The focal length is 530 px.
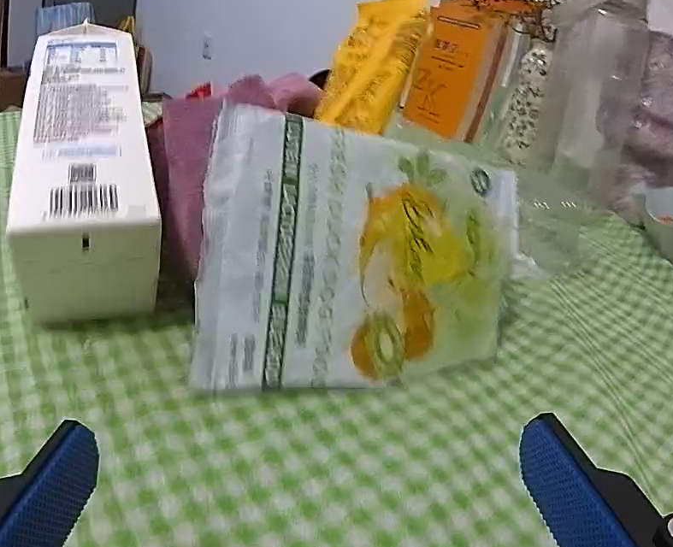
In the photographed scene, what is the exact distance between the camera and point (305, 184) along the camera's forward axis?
23.5 cm

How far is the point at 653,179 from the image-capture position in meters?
0.55

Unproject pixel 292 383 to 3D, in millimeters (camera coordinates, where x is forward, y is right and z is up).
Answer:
(234, -19, -50)

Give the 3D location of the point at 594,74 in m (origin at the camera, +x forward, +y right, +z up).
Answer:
(0.484, 0.276, 0.210)

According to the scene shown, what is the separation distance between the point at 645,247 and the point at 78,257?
49.5 centimetres

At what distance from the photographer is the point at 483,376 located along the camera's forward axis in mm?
273

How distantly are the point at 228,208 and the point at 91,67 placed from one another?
0.16 metres

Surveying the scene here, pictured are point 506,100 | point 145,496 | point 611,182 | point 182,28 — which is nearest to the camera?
point 145,496

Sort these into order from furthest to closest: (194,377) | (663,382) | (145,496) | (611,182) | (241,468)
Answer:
(611,182) → (663,382) → (194,377) → (241,468) → (145,496)

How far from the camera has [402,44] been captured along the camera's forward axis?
28.8cm

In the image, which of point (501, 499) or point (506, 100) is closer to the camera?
point (501, 499)

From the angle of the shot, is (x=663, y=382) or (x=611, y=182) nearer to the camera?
(x=663, y=382)

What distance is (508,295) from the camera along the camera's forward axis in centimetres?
35.9

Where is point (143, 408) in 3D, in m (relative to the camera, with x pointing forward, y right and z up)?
(0.210, -0.083, -0.058)

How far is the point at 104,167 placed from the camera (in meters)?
0.23

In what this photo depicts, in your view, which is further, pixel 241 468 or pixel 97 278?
pixel 97 278

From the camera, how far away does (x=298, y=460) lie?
0.666 feet

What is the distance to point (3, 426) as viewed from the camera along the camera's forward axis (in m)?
0.18

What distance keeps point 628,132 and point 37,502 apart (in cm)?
63.4

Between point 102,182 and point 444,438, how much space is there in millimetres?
196

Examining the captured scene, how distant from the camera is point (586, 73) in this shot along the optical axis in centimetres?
48.6

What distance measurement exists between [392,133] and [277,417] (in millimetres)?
612

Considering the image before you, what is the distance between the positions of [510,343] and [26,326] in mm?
275
